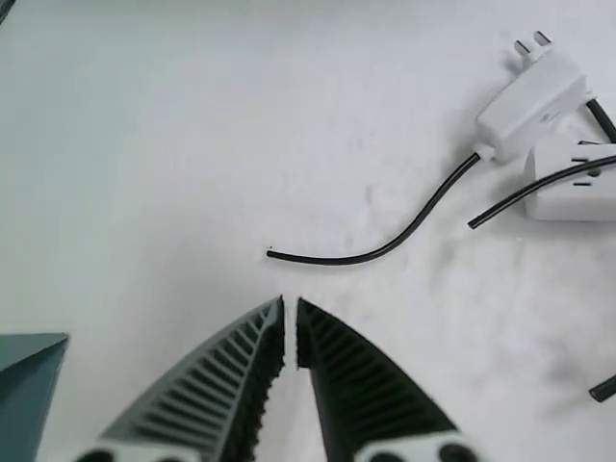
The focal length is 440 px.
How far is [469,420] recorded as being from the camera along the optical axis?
0.529 feet

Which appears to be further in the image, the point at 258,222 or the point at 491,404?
the point at 258,222

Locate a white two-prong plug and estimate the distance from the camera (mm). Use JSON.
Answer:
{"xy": [531, 96], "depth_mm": 183}

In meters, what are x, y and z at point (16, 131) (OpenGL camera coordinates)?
(-0.187, 0.063, -0.290)

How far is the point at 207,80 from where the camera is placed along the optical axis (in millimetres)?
268

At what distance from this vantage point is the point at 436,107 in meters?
0.22

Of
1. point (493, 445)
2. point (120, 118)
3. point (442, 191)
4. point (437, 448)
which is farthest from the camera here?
point (120, 118)

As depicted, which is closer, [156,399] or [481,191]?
[156,399]

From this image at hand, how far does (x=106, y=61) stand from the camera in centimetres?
29.7

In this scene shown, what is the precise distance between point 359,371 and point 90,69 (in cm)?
28.8

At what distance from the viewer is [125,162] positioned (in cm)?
25.6

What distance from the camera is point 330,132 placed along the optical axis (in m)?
0.23

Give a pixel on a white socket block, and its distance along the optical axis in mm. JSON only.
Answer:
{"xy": [577, 184], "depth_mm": 171}

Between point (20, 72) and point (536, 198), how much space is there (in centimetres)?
34.1

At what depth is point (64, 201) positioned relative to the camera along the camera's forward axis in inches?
10.02

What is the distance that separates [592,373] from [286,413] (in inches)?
4.52

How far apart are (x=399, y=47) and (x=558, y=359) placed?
17.3 cm

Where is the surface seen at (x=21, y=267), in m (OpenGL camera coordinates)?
(-0.153, -0.022, -0.242)

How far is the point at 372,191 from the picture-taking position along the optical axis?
210mm
